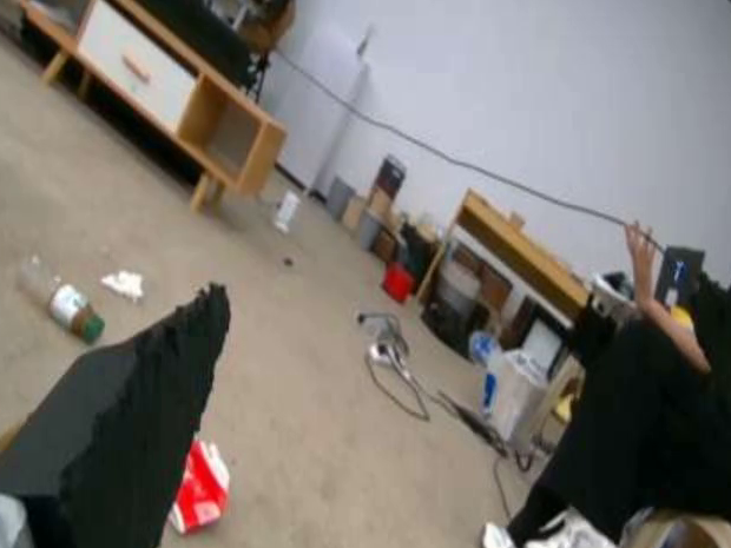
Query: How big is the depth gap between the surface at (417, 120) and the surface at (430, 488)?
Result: 3.52 m
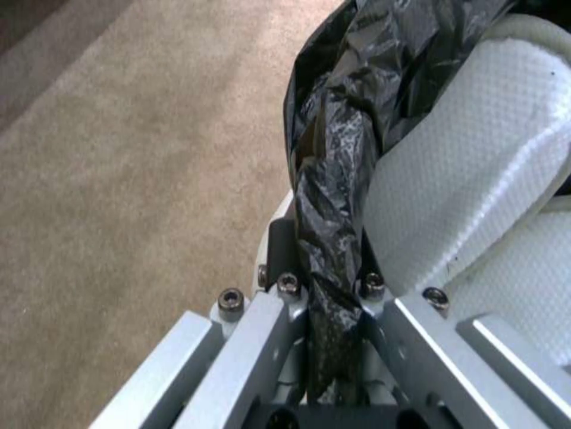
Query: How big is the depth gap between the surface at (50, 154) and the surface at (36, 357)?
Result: 0.13 m
